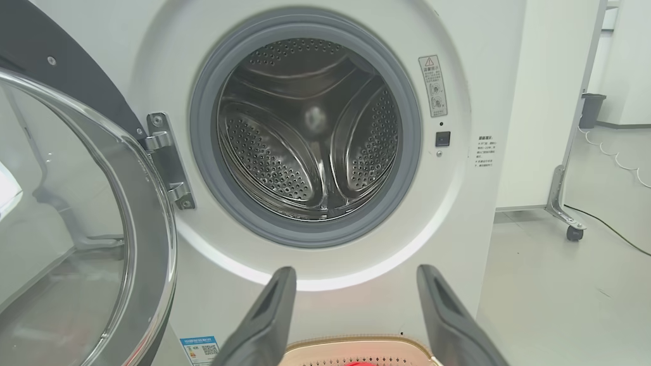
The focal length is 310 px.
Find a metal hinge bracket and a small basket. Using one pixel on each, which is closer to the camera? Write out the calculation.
Metal hinge bracket: pixel (161, 145), depth ≈ 39.3 cm
Small basket: pixel (313, 360), depth ≈ 52.7 cm
Comparison: 39.3 < 52.7
Closer: metal hinge bracket
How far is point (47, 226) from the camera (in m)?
0.25
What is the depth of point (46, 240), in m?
0.25
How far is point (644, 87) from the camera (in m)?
2.35
